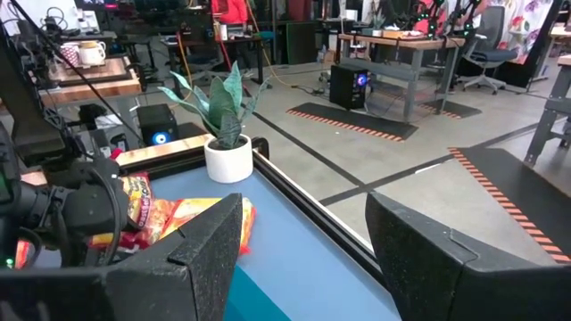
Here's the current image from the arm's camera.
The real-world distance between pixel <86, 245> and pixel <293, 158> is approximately 217.5 cm.
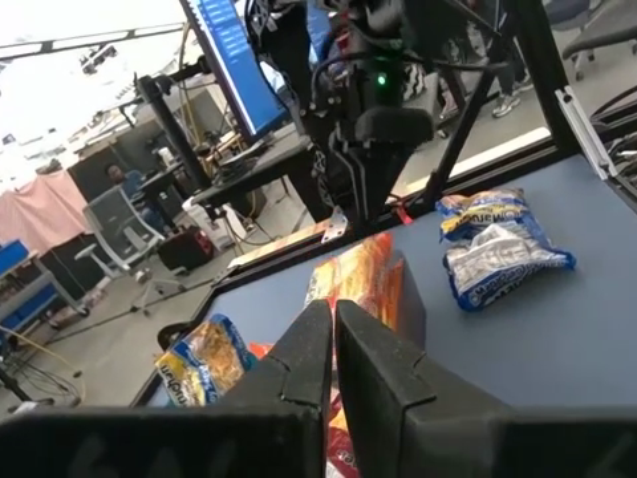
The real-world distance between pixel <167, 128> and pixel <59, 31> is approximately 401.2 cm.
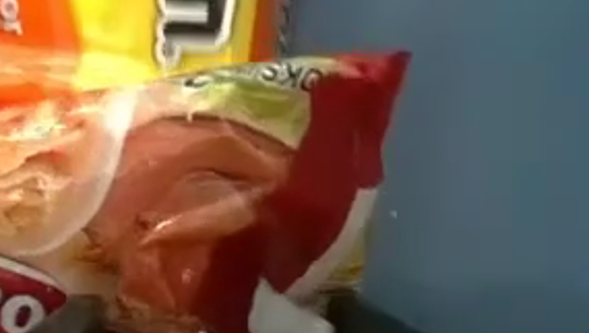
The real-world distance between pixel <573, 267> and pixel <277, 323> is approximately 4.9 cm.
